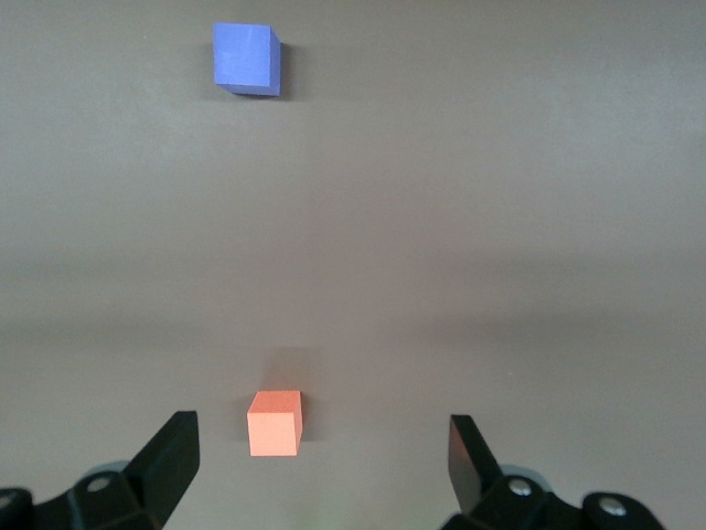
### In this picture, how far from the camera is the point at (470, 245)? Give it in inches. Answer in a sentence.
The depth is 22 inches.

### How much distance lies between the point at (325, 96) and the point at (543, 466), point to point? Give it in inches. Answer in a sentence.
The distance is about 24 inches.

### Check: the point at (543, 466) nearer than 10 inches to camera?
No

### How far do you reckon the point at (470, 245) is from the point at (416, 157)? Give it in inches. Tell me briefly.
Estimated: 5 inches.

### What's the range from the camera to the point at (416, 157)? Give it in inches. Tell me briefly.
Maybe 21 inches.

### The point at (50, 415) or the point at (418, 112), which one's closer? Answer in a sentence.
The closer one is the point at (418, 112).

